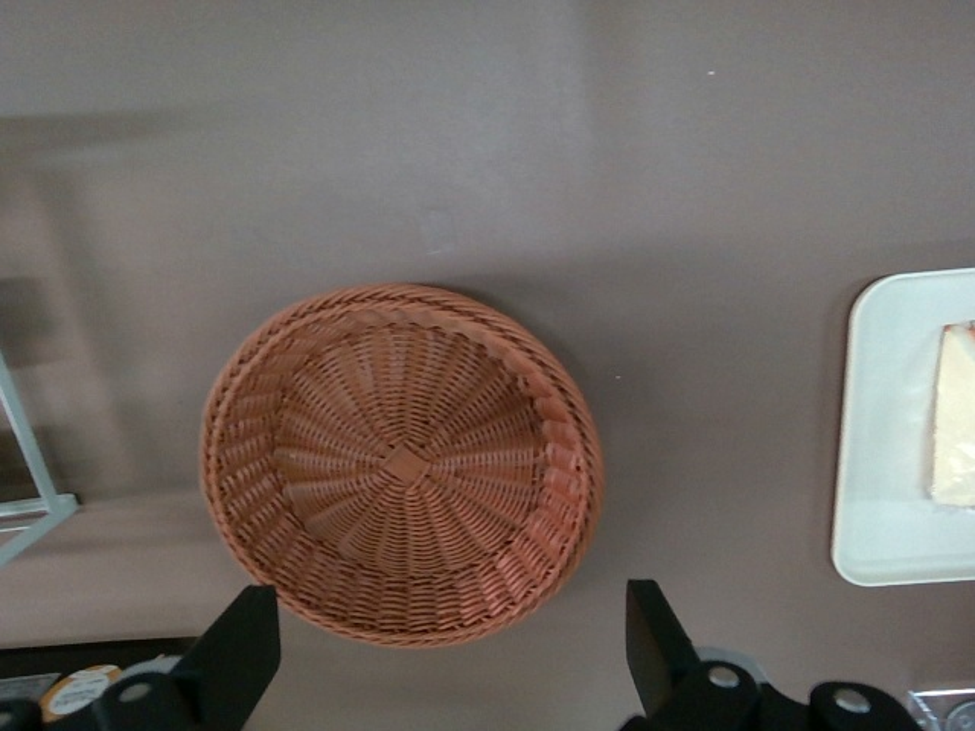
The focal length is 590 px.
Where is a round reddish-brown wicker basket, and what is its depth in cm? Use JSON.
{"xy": [404, 460], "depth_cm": 47.2}
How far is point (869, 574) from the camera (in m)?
0.503
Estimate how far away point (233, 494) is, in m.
0.434
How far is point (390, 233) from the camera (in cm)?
43.4
